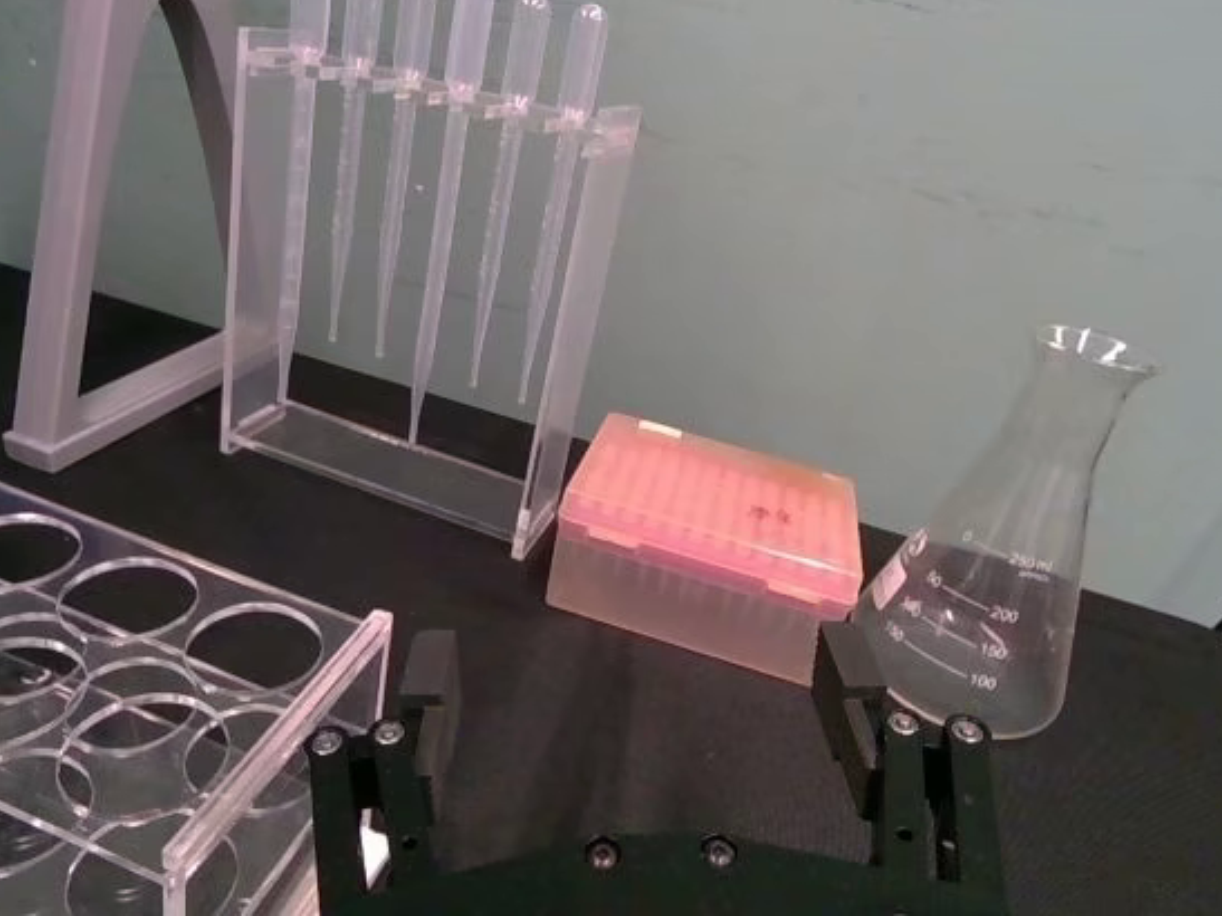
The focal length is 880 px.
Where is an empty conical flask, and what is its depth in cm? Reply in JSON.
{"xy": [995, 581], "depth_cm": 31.9}
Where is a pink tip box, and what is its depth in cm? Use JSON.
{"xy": [707, 539], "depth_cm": 32.7}
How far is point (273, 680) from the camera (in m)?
0.299
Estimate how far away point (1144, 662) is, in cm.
39.6
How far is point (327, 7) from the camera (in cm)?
35.0
